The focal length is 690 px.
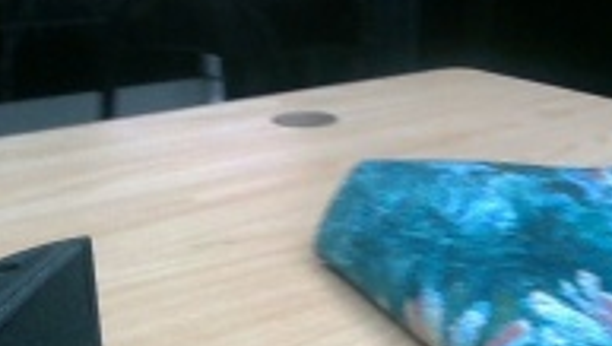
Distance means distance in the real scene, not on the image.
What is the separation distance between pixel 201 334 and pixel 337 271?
68 mm

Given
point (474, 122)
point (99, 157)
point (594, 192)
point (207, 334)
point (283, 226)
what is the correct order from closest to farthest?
point (207, 334), point (594, 192), point (283, 226), point (99, 157), point (474, 122)

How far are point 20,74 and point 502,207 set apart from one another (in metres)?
2.01

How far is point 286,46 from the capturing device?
1182 millimetres

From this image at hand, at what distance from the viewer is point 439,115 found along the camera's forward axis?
0.53 m

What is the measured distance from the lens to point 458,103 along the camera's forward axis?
57.2 cm

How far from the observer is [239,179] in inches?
15.98

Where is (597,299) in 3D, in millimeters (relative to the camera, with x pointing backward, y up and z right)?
(-210, -40, 93)

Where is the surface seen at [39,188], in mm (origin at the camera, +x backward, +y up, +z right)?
(-399, -9, -148)

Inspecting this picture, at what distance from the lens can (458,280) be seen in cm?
22.8

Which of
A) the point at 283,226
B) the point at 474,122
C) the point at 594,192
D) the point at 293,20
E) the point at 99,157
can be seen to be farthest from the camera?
the point at 293,20

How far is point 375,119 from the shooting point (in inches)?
20.76

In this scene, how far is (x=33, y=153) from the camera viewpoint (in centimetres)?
46.3

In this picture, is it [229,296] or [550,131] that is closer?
[229,296]

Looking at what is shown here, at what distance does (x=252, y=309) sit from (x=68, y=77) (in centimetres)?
200.6

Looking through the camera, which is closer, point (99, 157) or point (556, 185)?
point (556, 185)

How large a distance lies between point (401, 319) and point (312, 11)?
955 millimetres

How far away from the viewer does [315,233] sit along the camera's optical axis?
0.33 metres

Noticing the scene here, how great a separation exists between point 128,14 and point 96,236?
69.1cm

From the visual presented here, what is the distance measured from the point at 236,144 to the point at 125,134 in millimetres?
85

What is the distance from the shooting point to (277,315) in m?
0.26

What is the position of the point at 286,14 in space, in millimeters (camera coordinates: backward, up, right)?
(-1144, 258, -28)

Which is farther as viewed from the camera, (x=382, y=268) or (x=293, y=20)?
(x=293, y=20)
